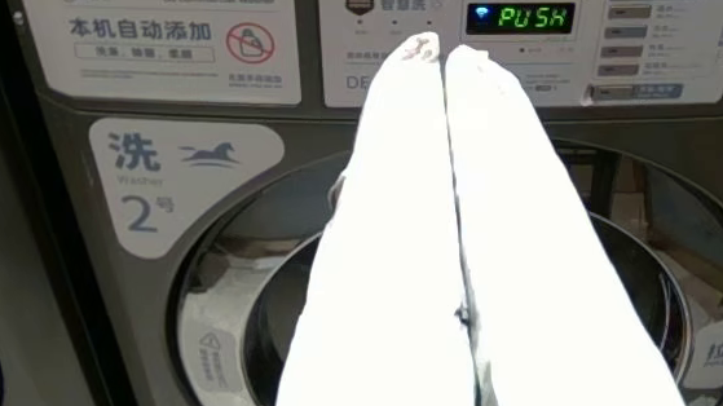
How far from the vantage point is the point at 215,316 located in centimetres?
80.6

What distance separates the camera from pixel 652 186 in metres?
0.684

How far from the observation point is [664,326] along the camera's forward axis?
0.805 meters

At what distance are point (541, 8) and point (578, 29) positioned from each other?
3.2 cm

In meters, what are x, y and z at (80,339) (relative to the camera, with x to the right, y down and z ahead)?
(-0.292, 0.141, 0.910)

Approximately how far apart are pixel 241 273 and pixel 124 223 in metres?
0.112

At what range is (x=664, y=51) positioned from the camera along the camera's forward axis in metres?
0.584

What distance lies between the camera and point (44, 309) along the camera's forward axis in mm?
851

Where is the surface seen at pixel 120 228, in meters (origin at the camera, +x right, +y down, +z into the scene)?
(-0.202, 0.020, 0.728)

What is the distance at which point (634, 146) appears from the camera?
0.645 metres

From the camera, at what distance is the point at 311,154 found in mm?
655

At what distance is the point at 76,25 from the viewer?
0.588m

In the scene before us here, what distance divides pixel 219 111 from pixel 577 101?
26.1 centimetres

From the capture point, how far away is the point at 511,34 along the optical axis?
22.60 inches

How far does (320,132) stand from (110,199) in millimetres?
194

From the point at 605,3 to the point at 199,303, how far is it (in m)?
0.450

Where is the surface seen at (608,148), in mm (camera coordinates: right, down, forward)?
(187, -42, 646)

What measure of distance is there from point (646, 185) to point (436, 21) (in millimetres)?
238
